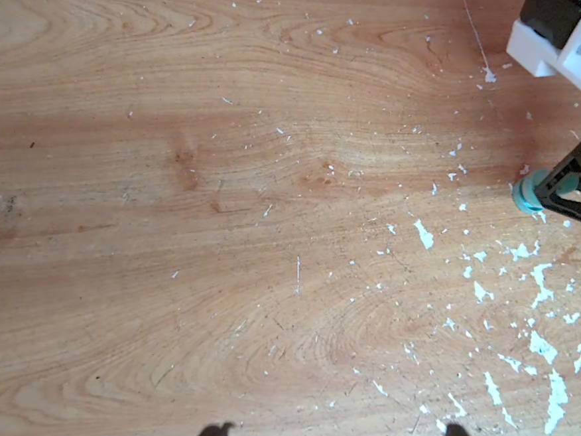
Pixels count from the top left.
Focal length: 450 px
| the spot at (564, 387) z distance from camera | 299 mm |
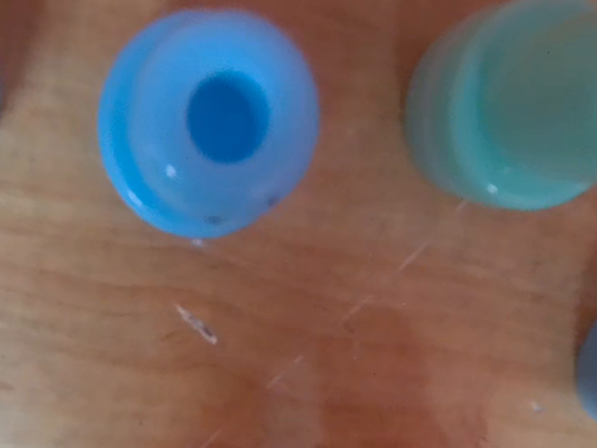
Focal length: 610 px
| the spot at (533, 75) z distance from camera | 78 mm |
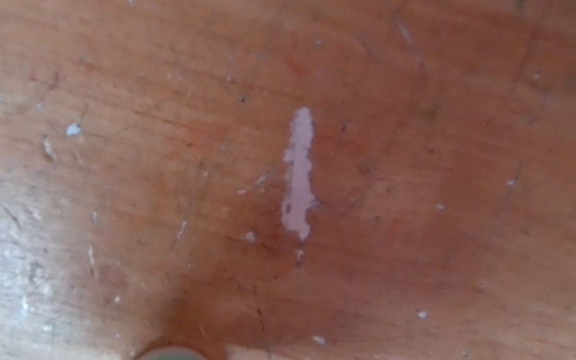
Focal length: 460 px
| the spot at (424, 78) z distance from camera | 107 mm |
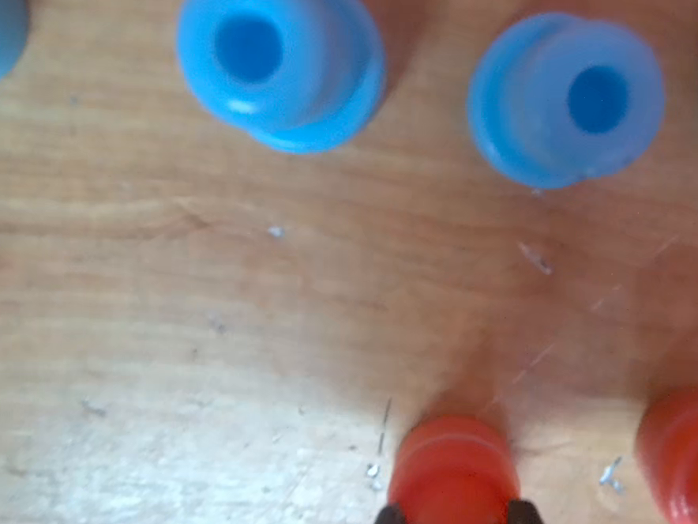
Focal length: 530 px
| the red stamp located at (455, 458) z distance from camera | 99 mm |
